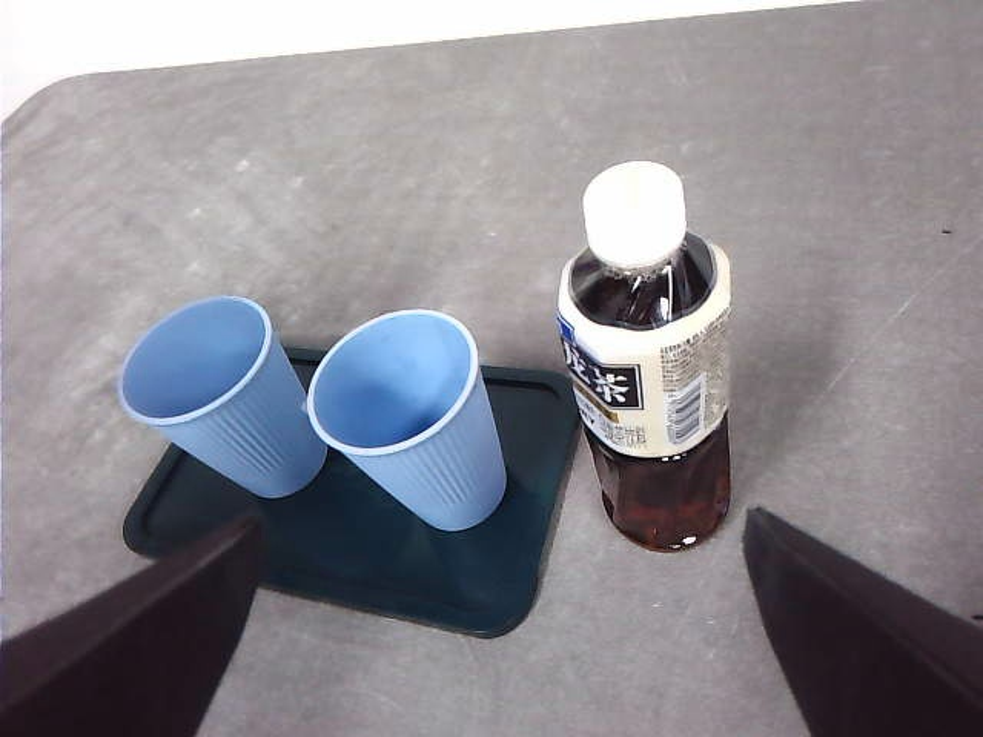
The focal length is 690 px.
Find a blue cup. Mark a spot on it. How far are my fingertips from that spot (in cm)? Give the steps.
Where the fingertips would meet: pixel (509, 532), depth ≈ 12.3 cm
Blue cup: pixel (209, 380), depth ≈ 40.5 cm
Ahead = object depth - fingertip depth = 40.5 - 12.3 = 28.2 cm
Right of the fingertips ≈ -17.2 cm
Down from the fingertips ≈ -2.2 cm
Straight-line distance = √(ahead² + right² + down²) = √(28.2² + (-17.2)² + (-2.2)²) = 33.1 cm
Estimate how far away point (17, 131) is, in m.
0.828
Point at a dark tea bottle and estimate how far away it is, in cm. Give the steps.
Position in the image: (647, 292)
Edge pixels: (566, 356), (727, 355)
Apparent size = √((727 - 566)² + (356 - 355)²) = 161 px
Actual size ≈ 5.7 cm
Distance = focal length × actual size / apparent size = 690 × 5.7 / 161 = 24.4 cm
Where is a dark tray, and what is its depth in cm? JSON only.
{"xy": [346, 545], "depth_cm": 39.2}
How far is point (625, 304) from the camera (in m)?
0.225
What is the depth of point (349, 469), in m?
0.425
